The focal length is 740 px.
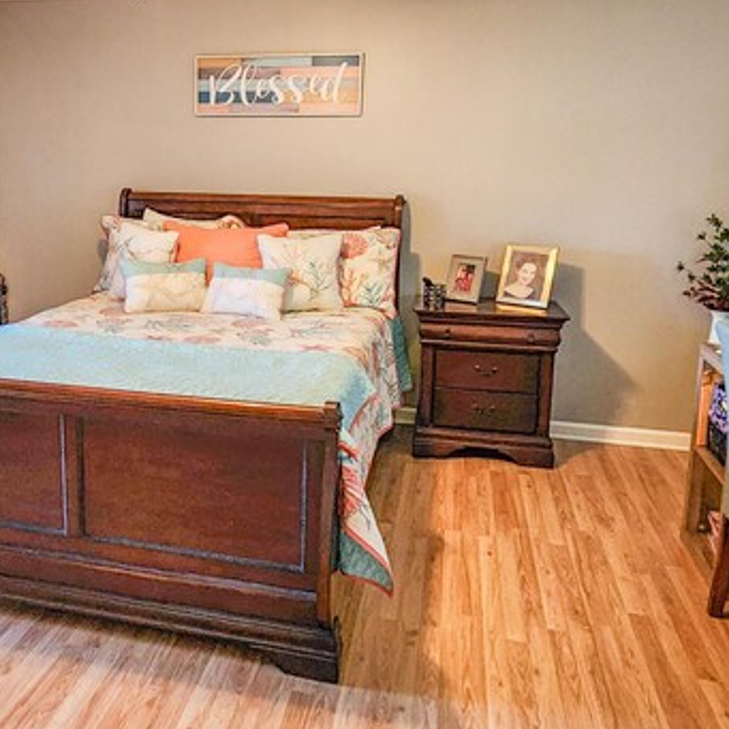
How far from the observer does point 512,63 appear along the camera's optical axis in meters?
4.00

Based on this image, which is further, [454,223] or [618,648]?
[454,223]

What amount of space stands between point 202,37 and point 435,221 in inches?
69.2

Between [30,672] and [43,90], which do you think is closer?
[30,672]

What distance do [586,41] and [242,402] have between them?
2950mm

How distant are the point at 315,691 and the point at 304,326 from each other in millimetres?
1621

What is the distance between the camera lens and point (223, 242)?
3875mm

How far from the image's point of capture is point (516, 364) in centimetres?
390

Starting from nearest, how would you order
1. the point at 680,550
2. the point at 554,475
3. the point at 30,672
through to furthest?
the point at 30,672, the point at 680,550, the point at 554,475

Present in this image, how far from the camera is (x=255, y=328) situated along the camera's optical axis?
3344 mm

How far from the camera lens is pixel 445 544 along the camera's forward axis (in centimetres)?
317

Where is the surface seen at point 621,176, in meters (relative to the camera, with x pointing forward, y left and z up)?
(4.09, -1.34, 1.02)

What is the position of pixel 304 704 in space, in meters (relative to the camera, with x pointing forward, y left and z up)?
(2.21, 0.18, -0.95)

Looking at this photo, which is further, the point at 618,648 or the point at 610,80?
the point at 610,80

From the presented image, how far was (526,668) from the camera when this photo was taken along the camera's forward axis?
8.07ft

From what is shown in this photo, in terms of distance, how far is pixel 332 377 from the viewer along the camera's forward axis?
265cm

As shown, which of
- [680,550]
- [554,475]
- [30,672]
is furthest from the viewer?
[554,475]

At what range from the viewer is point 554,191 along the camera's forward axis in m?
4.15

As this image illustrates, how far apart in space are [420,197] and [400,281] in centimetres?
49

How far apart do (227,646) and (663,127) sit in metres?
3.32

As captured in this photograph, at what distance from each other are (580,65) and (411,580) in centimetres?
279

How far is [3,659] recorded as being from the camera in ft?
7.40

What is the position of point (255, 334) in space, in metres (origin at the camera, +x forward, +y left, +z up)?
(3.23, 0.49, 0.14)
